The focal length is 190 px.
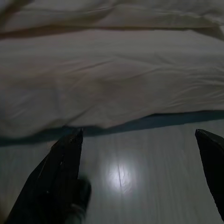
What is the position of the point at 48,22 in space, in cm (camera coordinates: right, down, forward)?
(-7.8, -11.1, 23.7)

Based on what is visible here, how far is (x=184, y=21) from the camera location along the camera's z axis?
11.27 inches

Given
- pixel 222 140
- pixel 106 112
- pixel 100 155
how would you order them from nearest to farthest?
pixel 222 140 → pixel 106 112 → pixel 100 155

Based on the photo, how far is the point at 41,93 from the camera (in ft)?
1.049

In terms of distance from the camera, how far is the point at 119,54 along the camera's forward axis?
28.5 centimetres

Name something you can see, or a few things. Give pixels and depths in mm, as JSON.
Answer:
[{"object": "hanging sheet", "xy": [116, 89], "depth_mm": 347}, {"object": "pale floor", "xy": [129, 177], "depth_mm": 655}]

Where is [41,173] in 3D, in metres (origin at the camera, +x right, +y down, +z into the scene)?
(-0.027, 0.024, 0.076)

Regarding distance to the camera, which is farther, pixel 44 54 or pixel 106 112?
pixel 106 112

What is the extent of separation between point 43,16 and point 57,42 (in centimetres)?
4.1

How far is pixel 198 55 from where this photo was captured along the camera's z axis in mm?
315

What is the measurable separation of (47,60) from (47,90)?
0.194 ft

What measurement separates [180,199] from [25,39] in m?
0.643

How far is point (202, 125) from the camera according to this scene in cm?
69.6

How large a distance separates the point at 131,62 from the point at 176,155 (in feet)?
1.627

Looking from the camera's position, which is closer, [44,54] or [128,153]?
[44,54]

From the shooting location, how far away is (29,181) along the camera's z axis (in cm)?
7.6

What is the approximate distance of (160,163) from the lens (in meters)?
0.673

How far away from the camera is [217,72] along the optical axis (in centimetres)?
36.0
